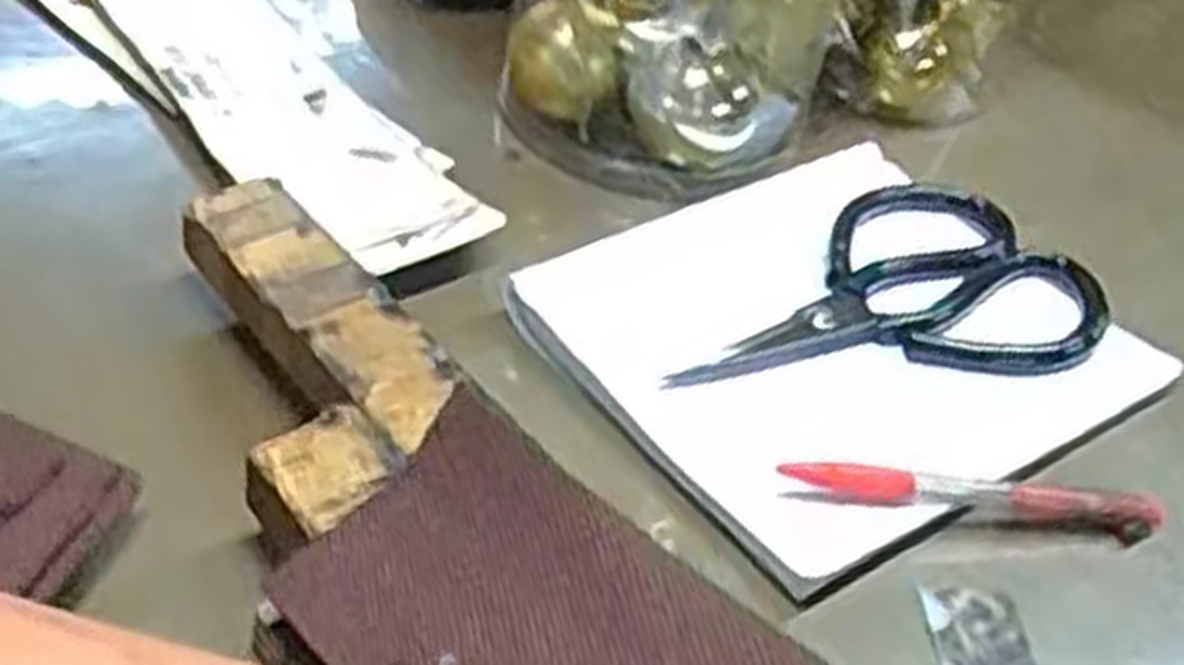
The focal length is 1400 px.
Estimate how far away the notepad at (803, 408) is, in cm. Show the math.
Edges: (506, 285), (1183, 366)
Physical size ≈ 24.8 cm
Apparent size = √((1183 − 506)² + (366 − 285)²) = 682 px
Distance from the camera = focal length × physical size ÷ apparent size = 1400 × 24.8 ÷ 682 = 50.9 cm
